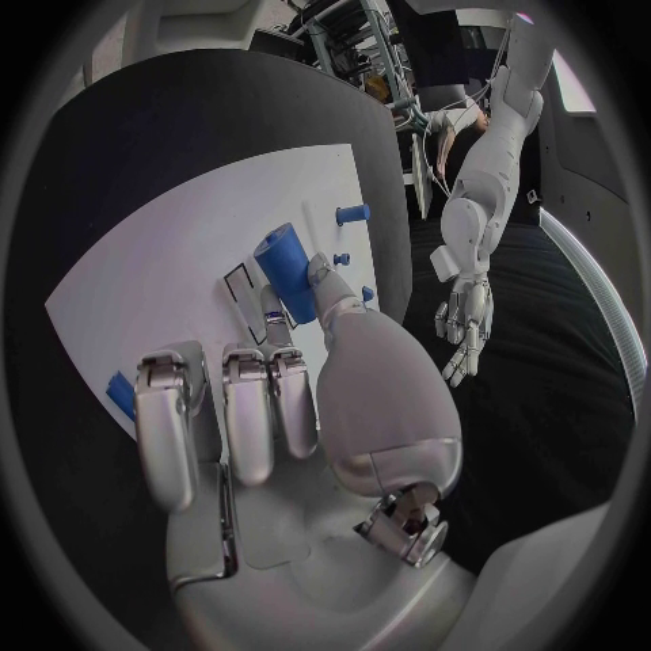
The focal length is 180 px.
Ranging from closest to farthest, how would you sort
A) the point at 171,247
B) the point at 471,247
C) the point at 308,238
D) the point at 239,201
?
the point at 171,247 → the point at 239,201 → the point at 308,238 → the point at 471,247

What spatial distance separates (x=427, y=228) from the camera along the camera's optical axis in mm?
1891

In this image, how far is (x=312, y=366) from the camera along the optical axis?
0.23 m

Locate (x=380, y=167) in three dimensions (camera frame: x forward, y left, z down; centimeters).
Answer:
(36.9, -14.6, -31.0)

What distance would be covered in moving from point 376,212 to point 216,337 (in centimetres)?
37.0

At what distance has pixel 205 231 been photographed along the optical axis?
0.376 feet

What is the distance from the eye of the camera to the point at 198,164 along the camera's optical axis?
10.1 cm

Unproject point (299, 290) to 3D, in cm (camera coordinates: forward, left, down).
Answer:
(12.5, 1.5, -1.9)

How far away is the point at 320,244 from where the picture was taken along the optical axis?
212mm

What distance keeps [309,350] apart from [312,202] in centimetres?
14.3

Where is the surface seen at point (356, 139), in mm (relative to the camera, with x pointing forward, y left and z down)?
(274, -67, -285)

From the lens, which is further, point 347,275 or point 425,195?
point 425,195

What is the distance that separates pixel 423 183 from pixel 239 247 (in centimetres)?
176.2

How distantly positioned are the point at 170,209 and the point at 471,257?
1.256ft

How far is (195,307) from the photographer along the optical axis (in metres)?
0.12

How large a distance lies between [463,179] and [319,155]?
0.897 ft

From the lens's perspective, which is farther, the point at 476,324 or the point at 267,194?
the point at 476,324

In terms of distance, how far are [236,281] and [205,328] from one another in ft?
0.13

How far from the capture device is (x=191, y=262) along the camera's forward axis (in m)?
0.11

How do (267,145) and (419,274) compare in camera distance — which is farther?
(419,274)

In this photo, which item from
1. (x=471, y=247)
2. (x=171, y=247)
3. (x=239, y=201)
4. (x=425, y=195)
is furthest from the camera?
(x=425, y=195)

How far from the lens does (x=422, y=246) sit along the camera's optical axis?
5.386ft

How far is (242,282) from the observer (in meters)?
0.14
